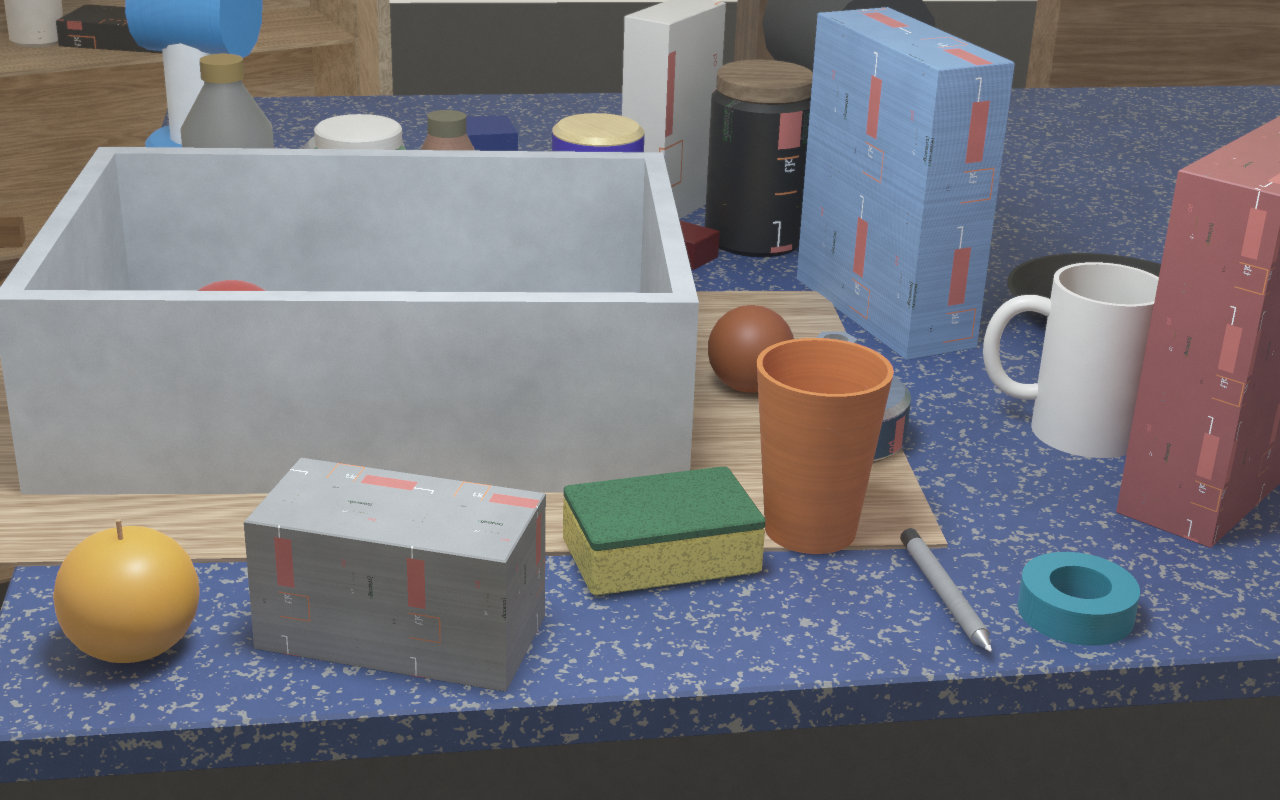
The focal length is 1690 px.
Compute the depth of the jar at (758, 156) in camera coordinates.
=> 128.6 centimeters.
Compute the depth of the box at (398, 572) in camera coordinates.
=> 79.6 centimeters.
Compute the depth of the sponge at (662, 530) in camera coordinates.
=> 88.1 centimeters.
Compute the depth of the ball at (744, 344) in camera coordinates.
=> 107.2 centimeters.
